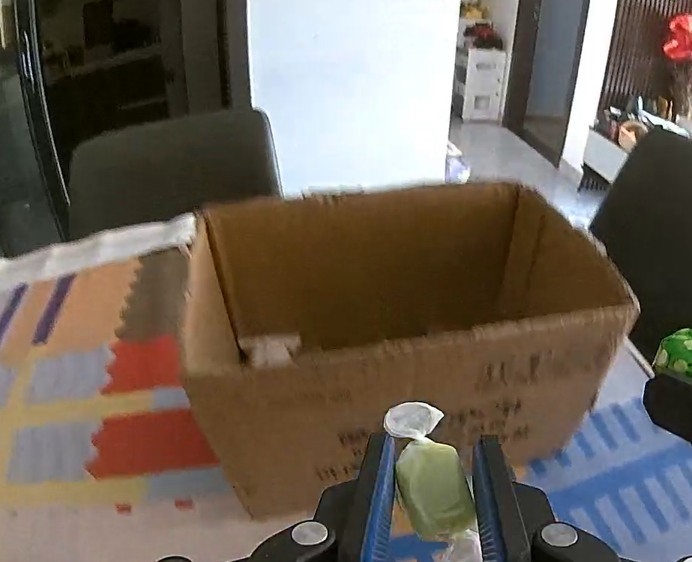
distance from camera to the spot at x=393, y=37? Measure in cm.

approximately 121.3 cm

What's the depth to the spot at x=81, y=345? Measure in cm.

approximately 43.2 cm

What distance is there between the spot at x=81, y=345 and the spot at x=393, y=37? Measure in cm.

approximately 116.8 cm

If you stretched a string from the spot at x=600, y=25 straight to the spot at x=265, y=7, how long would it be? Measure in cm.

approximately 188.5 cm

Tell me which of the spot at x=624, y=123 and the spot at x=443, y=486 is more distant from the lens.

the spot at x=624, y=123

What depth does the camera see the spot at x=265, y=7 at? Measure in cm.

approximately 111.1 cm

